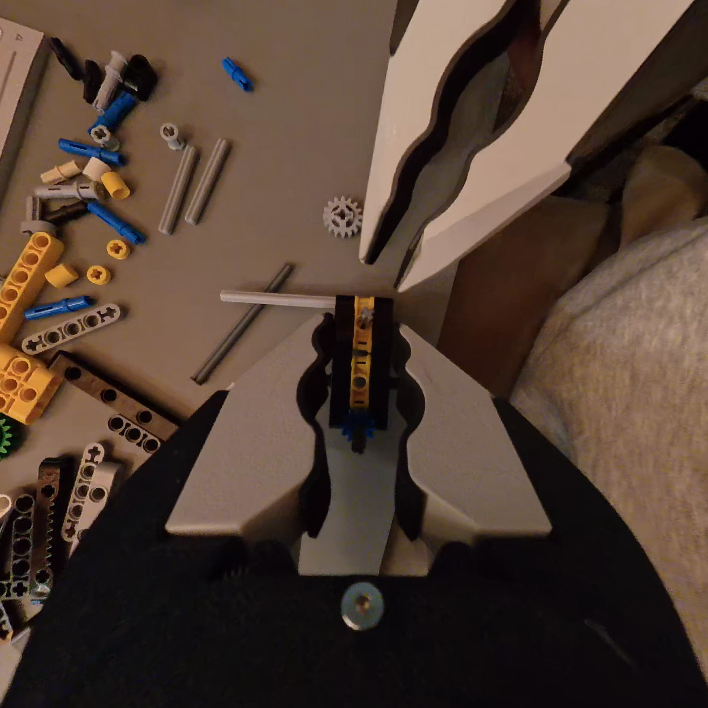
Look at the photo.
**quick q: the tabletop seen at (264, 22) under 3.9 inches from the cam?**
no

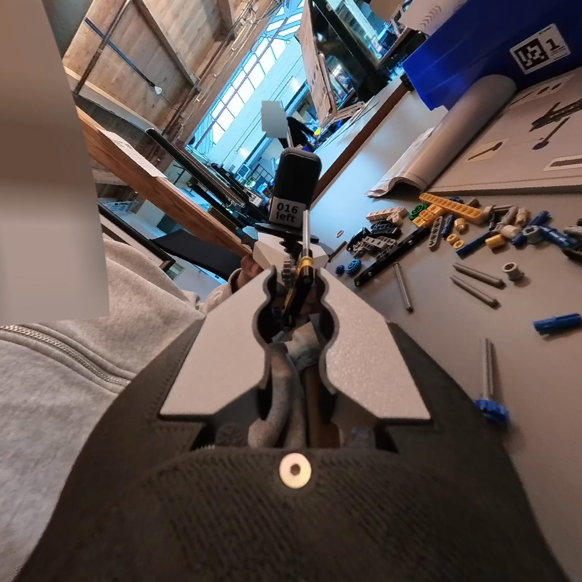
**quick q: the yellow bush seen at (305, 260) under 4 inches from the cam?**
no

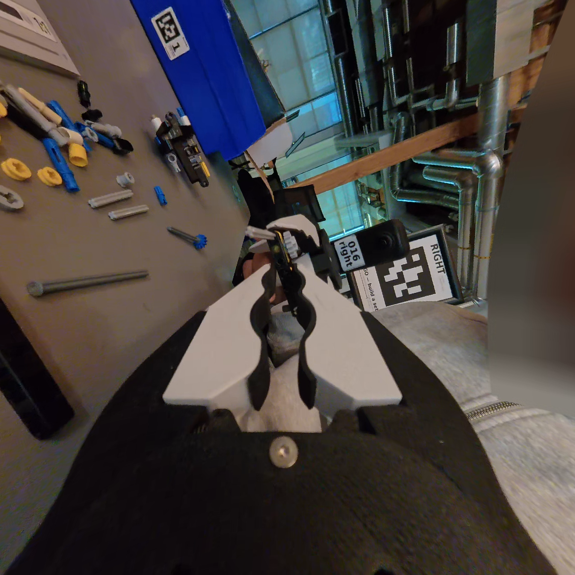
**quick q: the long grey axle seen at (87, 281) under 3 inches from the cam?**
no

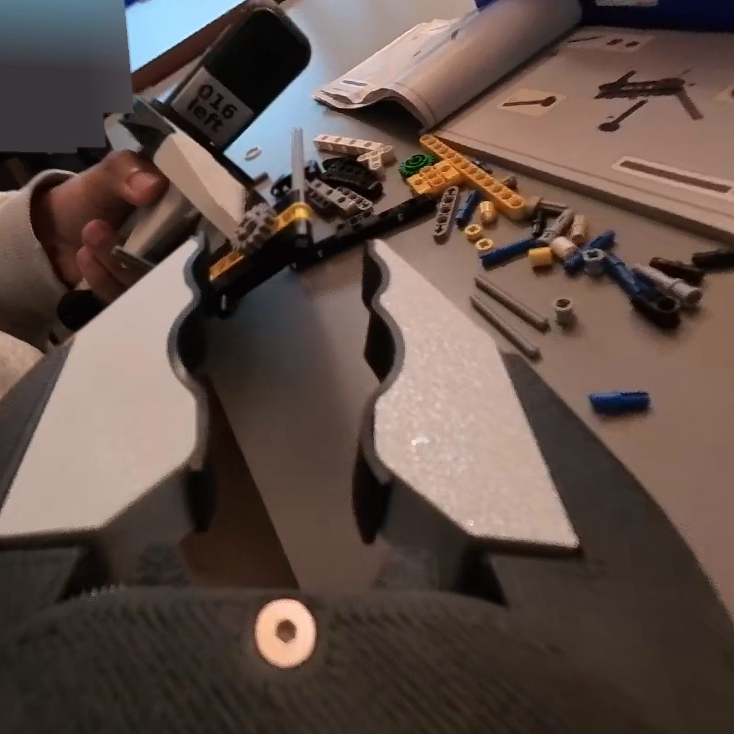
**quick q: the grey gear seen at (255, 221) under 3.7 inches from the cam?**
no

